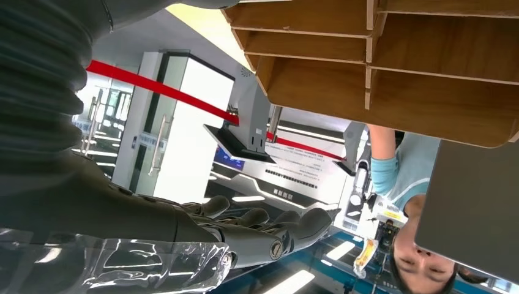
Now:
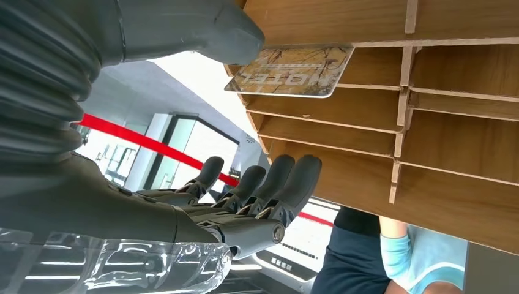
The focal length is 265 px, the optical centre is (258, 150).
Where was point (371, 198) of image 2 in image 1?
[350, 107]
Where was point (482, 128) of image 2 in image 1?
[447, 28]
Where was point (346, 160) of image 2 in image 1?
[328, 74]
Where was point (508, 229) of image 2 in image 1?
[462, 123]
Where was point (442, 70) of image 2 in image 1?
out of view
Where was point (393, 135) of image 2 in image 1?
[364, 40]
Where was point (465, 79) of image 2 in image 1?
out of view
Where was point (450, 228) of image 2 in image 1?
[415, 126]
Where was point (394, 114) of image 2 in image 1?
[363, 18]
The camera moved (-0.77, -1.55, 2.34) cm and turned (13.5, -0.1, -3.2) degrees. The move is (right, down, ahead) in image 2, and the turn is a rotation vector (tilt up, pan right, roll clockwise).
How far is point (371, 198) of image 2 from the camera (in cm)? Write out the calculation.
In image 1: (350, 107)
Lens distortion: small
With the camera's turn undone = (350, 107) rotated by (-13.5, 0.1, 3.2) degrees = (350, 175)
Disparity in y = 175 − 198 = -23 px
Pixels from centre = 175 − 150 = 25 px
Depth = (focal length × move down − pixels from centre × move ahead) / disparity = (265 × (-1.55) − 25 × 2.34) / (-23) = (-410.75 − 58.5) / (-23) = -469.25 / (-23) = 20.4 cm
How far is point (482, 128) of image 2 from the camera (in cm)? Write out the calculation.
In image 1: (447, 28)
Lens distortion: small
With the camera's turn undone = (447, 28) rotated by (-13.5, 0.1, 3.2) degrees = (439, 107)
Disparity in x = 439 − 482 = -43 px
Pixels from centre = 439 − 258 = 181 px
Depth = (focal length × move right − pixels from centre × move ahead) / disparity = (265 × (-0.77) − 181 × 2.34) / (-43) = (-204.05 − 423.54) / (-43) = -627.59 / (-43) = 14.6 cm
